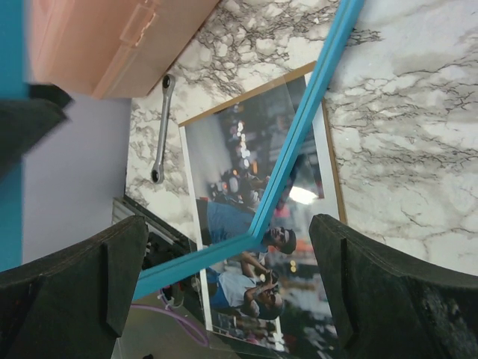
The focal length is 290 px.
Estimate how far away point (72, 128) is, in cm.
67.8
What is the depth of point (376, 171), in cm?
34.2
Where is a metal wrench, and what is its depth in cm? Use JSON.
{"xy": [168, 80], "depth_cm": 59.2}
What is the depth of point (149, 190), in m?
0.679
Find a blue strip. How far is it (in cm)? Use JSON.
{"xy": [12, 86], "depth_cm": 14.9}
